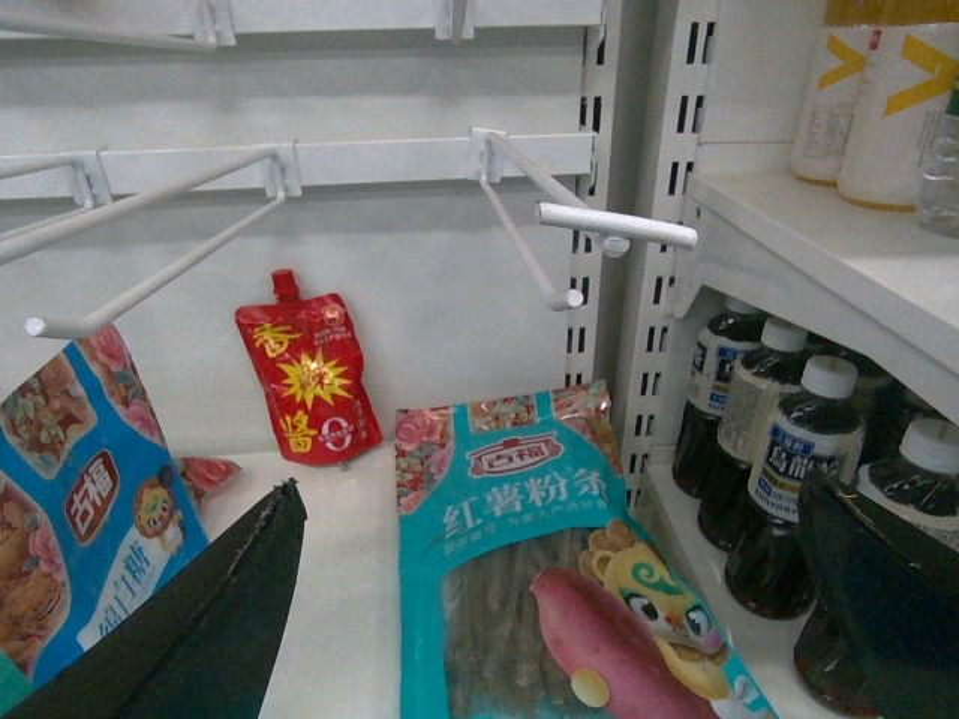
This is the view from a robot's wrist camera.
> Compute the distance along the gripper's forward axis from the finger tips to the teal sweet-potato noodle packet at 556,583.
(A) 17.3 centimeters (B) 24.4 centimeters (C) 12.3 centimeters (D) 8.7 centimeters
(A)
> Up or down relative to the camera picture to get the arm pointing at the teal sweet-potato noodle packet at 556,583?
(A) down (B) up
(A)
